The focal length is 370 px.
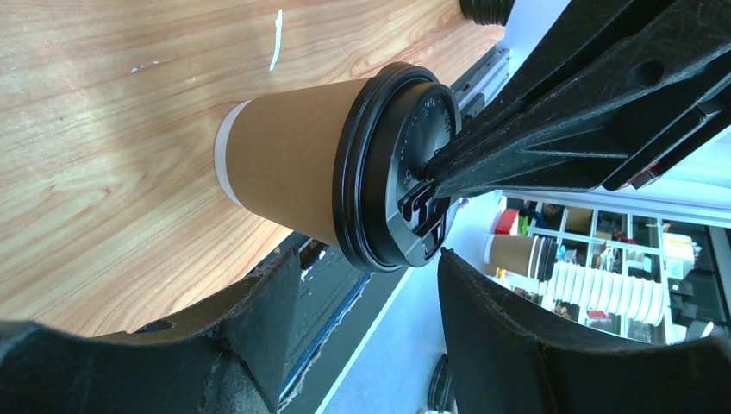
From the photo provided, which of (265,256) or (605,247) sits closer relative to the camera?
(265,256)

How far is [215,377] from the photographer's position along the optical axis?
0.218 ft

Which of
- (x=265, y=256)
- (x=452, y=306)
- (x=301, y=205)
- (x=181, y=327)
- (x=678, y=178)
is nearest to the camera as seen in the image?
(x=181, y=327)

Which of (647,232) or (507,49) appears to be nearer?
(507,49)

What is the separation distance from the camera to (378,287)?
1.186 feet

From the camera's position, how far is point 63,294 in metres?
0.137

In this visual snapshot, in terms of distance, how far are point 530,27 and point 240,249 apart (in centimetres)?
68.0

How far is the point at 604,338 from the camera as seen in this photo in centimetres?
6.7

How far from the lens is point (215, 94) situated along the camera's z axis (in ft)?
0.588

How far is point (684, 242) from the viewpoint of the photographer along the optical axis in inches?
156.93

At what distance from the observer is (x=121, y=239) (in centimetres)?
15.2

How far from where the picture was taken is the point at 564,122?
12.8 centimetres

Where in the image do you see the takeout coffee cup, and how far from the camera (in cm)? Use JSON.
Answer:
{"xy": [288, 165], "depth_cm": 14.9}

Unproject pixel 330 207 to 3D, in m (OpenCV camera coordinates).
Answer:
(-0.015, -0.001, 0.135)

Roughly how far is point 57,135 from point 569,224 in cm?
486.5

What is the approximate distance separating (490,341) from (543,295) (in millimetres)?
795

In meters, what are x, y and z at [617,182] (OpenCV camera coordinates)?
(0.107, -0.012, 0.161)

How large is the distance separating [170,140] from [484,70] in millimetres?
524
